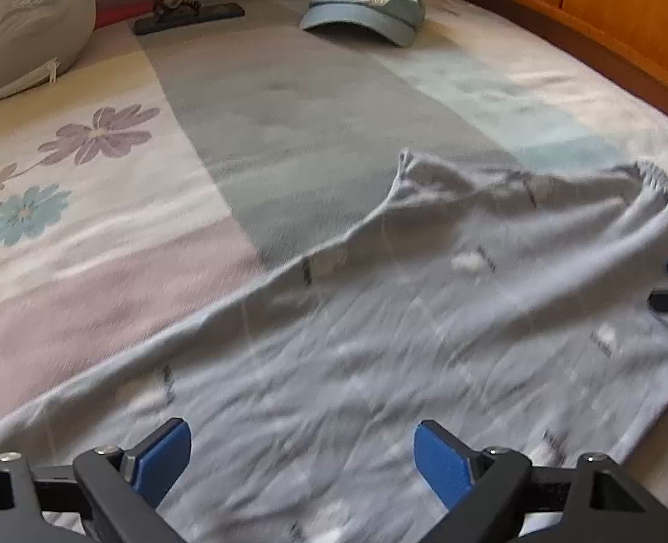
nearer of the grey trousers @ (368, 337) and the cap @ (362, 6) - the grey trousers
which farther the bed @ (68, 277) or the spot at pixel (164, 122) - the spot at pixel (164, 122)
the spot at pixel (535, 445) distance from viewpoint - 17.8 centimeters
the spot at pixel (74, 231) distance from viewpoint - 25.1 centimeters
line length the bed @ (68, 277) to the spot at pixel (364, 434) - 18.4 centimeters
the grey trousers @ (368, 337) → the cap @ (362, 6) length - 50.7 centimeters
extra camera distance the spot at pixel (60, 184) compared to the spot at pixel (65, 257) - 4.9 centimeters
